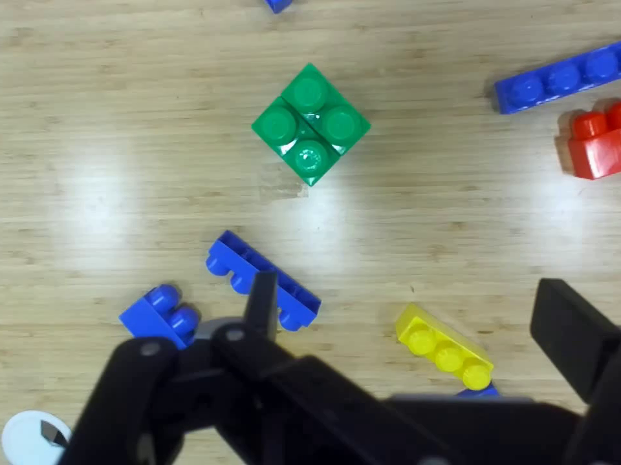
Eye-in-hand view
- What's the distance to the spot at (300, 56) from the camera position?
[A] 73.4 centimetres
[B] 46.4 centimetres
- [B] 46.4 centimetres
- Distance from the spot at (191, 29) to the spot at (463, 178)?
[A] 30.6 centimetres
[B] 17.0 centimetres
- [A] 30.6 centimetres
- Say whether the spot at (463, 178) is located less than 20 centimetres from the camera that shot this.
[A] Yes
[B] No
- [B] No
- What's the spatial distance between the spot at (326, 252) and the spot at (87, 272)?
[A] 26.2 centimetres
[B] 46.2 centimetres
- [A] 26.2 centimetres
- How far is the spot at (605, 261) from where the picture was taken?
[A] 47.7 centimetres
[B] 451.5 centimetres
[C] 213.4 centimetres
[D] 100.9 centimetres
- [A] 47.7 centimetres
